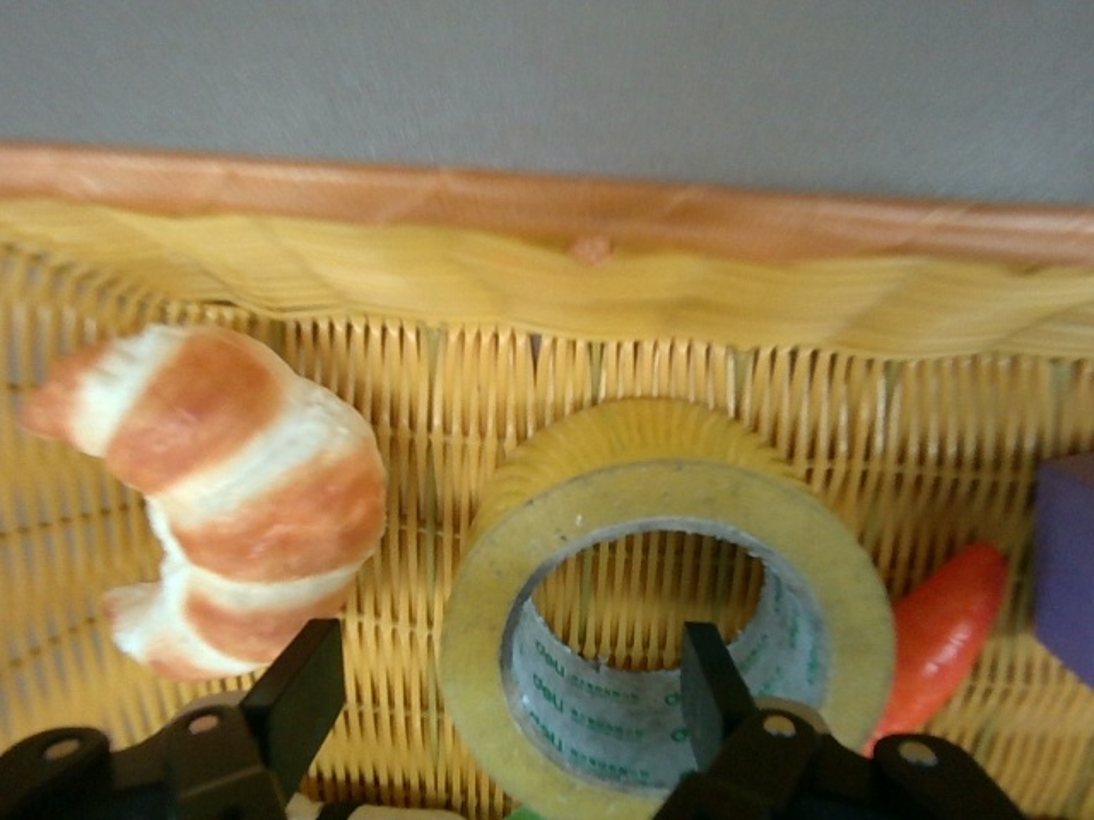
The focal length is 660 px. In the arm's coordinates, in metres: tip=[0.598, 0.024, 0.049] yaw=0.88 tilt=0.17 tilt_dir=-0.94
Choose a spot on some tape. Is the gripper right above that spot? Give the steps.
Tape: at (583, 738)
Where the gripper would land: (510, 667)
Offset right in the image ~ 0.017 m
Offset up in the image ~ -0.034 m
Image right, in the arm's axes = (cos(yaw), sin(yaw)) = (cos(0.88), sin(0.88)) = (0.637, 0.771)
Image up, in the arm's axes = (-sin(yaw), cos(yaw)) = (-0.771, 0.637)
Move = offset right * image right + offset up * image up = 0.017 * (0.637, 0.771) + (-0.034) * (-0.771, 0.637) = (0.037, -0.009) m
Target = tip + move = (0.598, 0.024) + (0.037, -0.009) = (0.635, 0.015) m
Length of the move = sqrt(0.037**2 + (-0.009)**2) = 0.038 m
Lined up (within 0.02 m)? 0.038 >= 0.02, so no
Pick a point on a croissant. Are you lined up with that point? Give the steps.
Croissant: at (257, 468)
Where the gripper would land: (510, 667)
Offset right in the image ~ -0.058 m
Offset up in the image ~ 0.052 m
Image right, in the arm's axes = (cos(yaw), sin(yaw)) = (cos(0.88), sin(0.88)) = (0.637, 0.771)
Image up, in the arm's axes = (-sin(yaw), cos(yaw)) = (-0.771, 0.637)
Move = offset right * image right + offset up * image up = -0.058 * (0.637, 0.771) + 0.052 * (-0.771, 0.637) = (-0.077, -0.012) m
Target = tip + move = (0.598, 0.024) + (-0.077, -0.012) = (0.521, 0.012) m
Length of the move = sqrt((-0.077)**2 + (-0.012)**2) = 0.078 m
Lined up (within 0.02 m)? 0.078 >= 0.02, so no
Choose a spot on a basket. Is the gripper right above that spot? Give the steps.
Basket: at (901, 342)
Where the gripper would land: (510, 667)
Offset right in the image ~ 0.102 m
Offset up in the image ~ 0.074 m
Image right, in the arm's axes = (cos(yaw), sin(yaw)) = (cos(0.88), sin(0.88)) = (0.637, 0.771)
Image up, in the arm's axes = (-sin(yaw), cos(yaw)) = (-0.771, 0.637)
Move = offset right * image right + offset up * image up = 0.102 * (0.637, 0.771) + 0.074 * (-0.771, 0.637) = (0.008, 0.126) m
Target = tip + move = (0.598, 0.024) + (0.008, 0.126) = (0.606, 0.150) m
Length of the move = sqrt(0.008**2 + 0.126**2) = 0.126 m
Lined up (within 0.02 m)? 0.126 >= 0.02, so no
